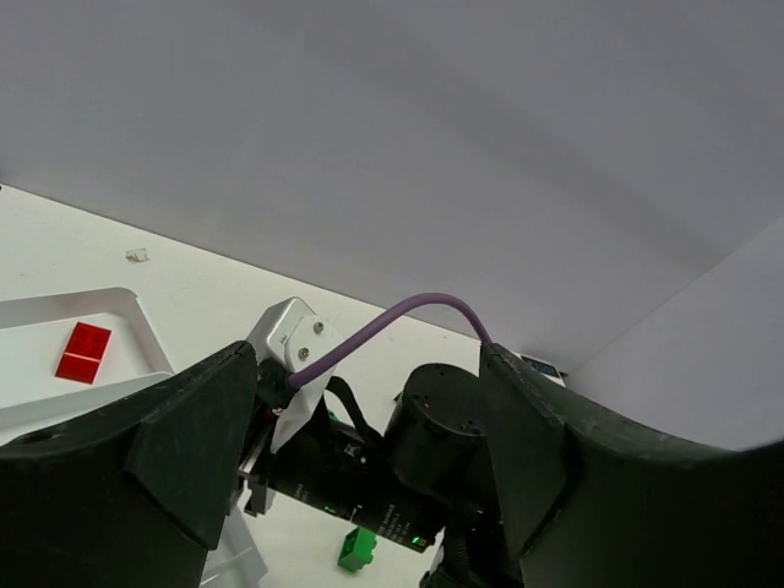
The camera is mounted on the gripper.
Input: please estimate depth for the green lego at (360, 542)
Output: 46.9cm
Input: Is the green lego at (360, 542) right of the gripper or left of it?
Output: left
